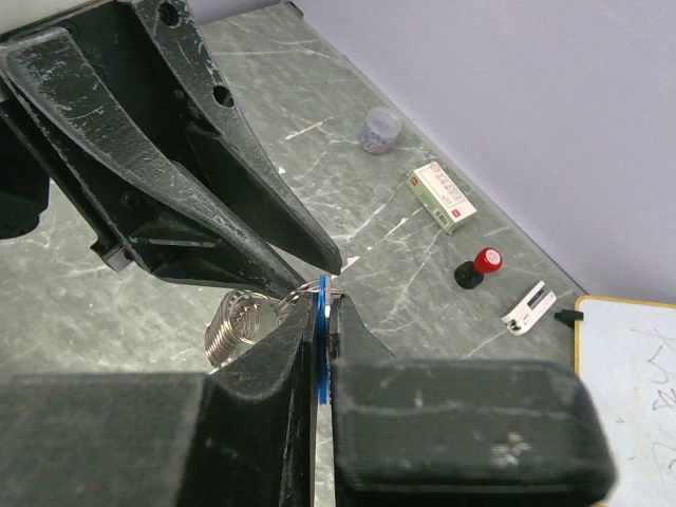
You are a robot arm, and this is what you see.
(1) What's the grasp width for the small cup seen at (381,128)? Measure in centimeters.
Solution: Probably around 5.6 cm.
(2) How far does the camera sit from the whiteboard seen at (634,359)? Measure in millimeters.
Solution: I'd say 587 mm.
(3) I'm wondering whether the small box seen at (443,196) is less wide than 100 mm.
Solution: yes
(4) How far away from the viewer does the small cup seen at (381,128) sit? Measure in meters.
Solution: The camera is 0.675 m from the small cup seen at (381,128).
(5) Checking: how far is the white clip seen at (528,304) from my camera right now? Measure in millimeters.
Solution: It's 626 mm away.
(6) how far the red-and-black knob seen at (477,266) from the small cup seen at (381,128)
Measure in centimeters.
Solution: Just about 26.9 cm.
